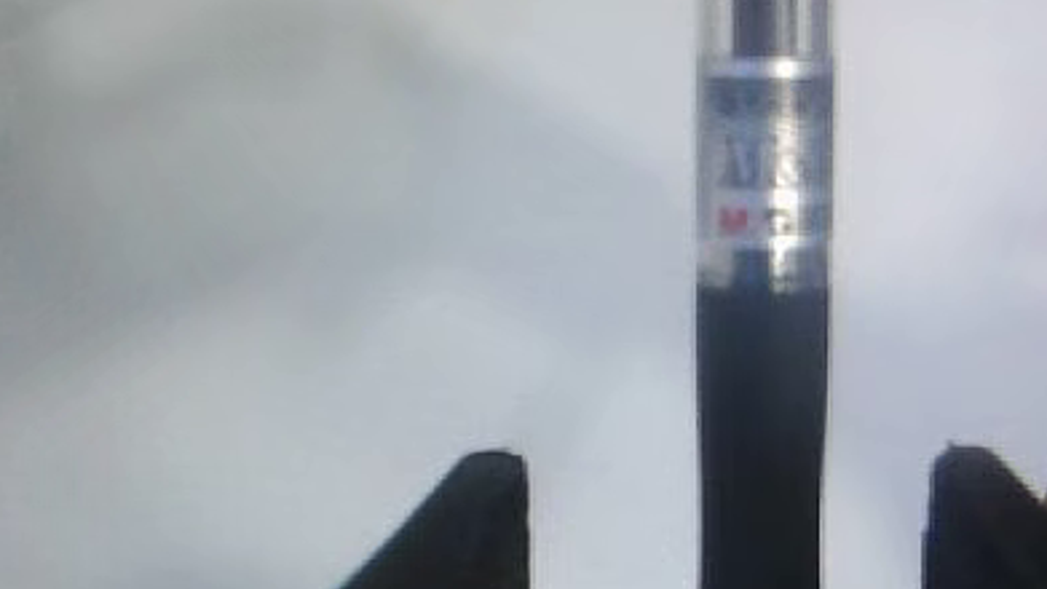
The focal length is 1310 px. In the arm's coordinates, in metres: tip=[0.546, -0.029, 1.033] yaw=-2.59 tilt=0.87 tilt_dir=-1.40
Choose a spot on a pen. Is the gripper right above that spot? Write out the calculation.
Pen: pixel (761, 402)
Spot straight below the gripper: (730, 545)
Error right in the image ~ -0.008 m, after correcting for the viewing angle (in raw pixels, the point is right of the landing spot)
Error up in the image ~ 0.006 m
Image right, in the arm's axes = (cos(yaw), sin(yaw)) = (cos(-2.59), sin(-2.59)) = (-0.852, -0.524)
Image up, in the arm's axes = (-sin(yaw), cos(yaw)) = (0.524, -0.852)
Move = error right * image right + error up * image up = -0.008 * (-0.852, -0.524) + 0.006 * (0.524, -0.852) = (0.010, -0.001) m
Target = tip + move = (0.546, -0.029) + (0.010, -0.001) = (0.556, -0.030) m
Length of the move = sqrt(0.010**2 + (-0.001)**2) = 0.010 m
Lined up (within 0.02 m)? 0.010 < 0.02, so yes
